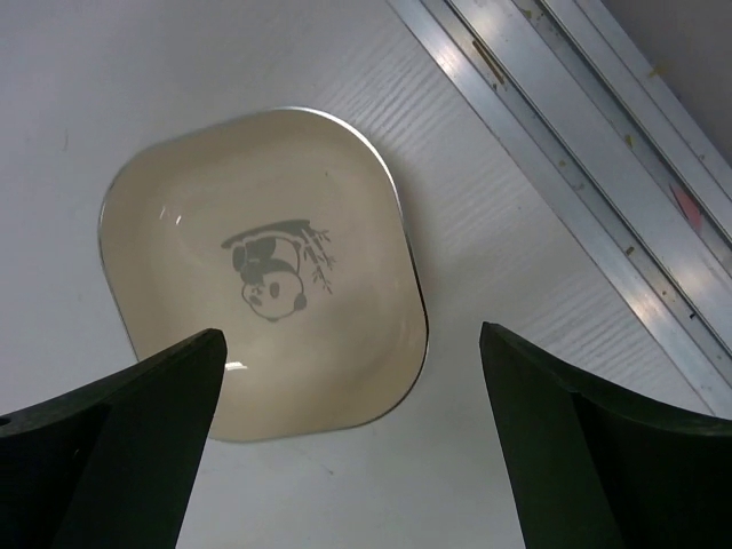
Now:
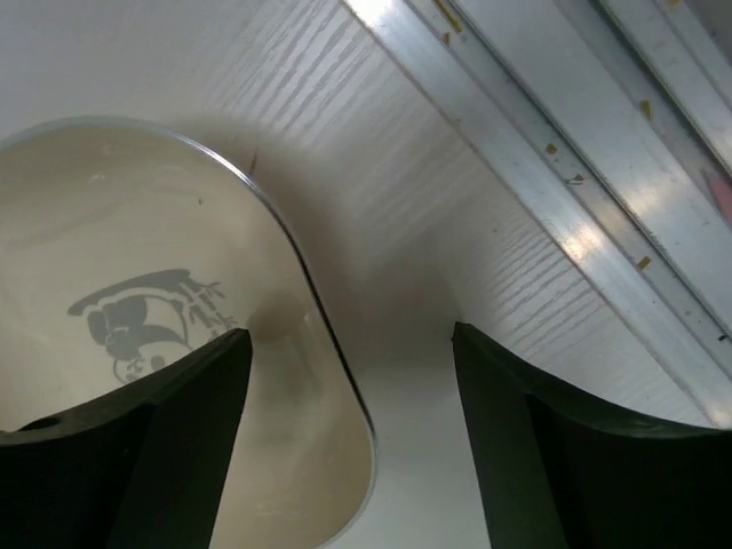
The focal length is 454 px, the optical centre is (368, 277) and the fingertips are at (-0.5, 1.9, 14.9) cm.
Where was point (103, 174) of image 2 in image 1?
[270, 147]
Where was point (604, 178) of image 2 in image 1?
[600, 186]
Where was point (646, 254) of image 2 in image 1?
[631, 244]
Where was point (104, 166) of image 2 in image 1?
[273, 142]
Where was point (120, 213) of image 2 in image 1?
[273, 177]
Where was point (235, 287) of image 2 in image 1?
[338, 235]
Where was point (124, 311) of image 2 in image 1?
[259, 247]
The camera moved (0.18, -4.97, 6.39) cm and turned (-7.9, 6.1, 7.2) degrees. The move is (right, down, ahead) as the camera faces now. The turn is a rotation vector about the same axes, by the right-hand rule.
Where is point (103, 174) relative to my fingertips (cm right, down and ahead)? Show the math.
Match in image 1: (270, 147)
Lens distortion: small
Corrected for the turn = (270, 147) rotated by (7.9, -6.1, -7.2) degrees = (190, 89)
Shift in x = 190 − 103 = 87 px
Pixels from centre = 190 − 368 = -178 px
Depth = (focal length × move right − pixels from centre × move ahead) / shift = (454 × 0.18 − (-178) × 6.39) / 87 = (81.72 − (-1137.42)) / 87 = 1219.14 / 87 = 14.0 cm
Right of the camera = (x − centre x) × depth / focal length = (103 − 368) × 14.0 / 454 = -8.2 cm
Down from the camera = (y − centre y) × depth / focal length = (174 − 277) × 14.0 / 454 = -3.2 cm
Offset = (right, down, depth) − fingertips = (-8.2, -3.2, 14.0) − (-0.5, 1.9, 14.9) = (-7.7, -5.1, -0.9) cm
Would the fingertips close on that exact spot? no
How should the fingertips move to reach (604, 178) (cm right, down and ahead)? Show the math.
Match in image 1: (600, 186)
Lens distortion: small
Corrected for the turn = (600, 186) rotated by (7.9, -6.1, -7.2) degrees = (533, 99)
Shift in y = 99 − 178 = -79 px
Pixels from centre = 99 − 277 = -178 px
Depth = (focal length × move down − pixels from centre × move ahead) / shift = (454 × (-4.97) − (-178) × 6.39) / (-79) = (-2256.38 − (-1137.42)) / (-79) = -1118.96 / (-79) = 14.2 cm
Right of the camera = (x − centre x) × depth / focal length = (604 − 368) × 14.2 / 454 = 7.4 cm
Down from the camera = (y − centre y) × depth / focal length = (178 − 277) × 14.2 / 454 = -3.1 cm
Offset = (right, down, depth) − fingertips = (7.4, -3.1, 14.2) − (-0.5, 1.9, 14.9) = (7.9, -5.0, -0.7) cm
Would the fingertips close on that exact spot? no
